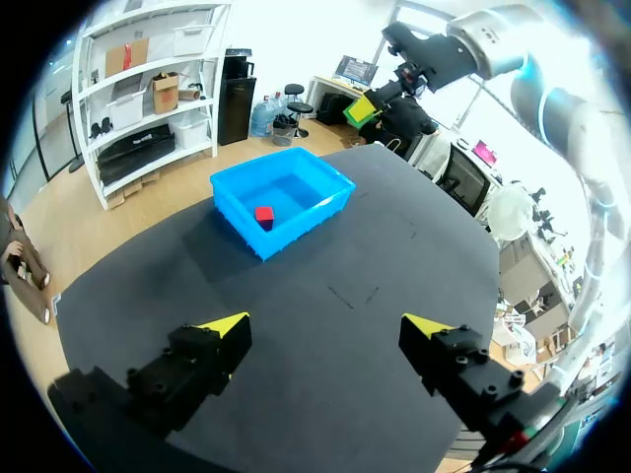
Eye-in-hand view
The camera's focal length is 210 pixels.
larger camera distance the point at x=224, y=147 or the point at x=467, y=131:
the point at x=467, y=131
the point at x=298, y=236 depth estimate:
365 mm
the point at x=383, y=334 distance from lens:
298 mm
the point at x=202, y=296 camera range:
252 mm
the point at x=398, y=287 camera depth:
366 mm
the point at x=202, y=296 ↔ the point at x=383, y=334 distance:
280 mm
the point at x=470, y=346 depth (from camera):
58 mm
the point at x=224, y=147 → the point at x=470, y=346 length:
2150 mm
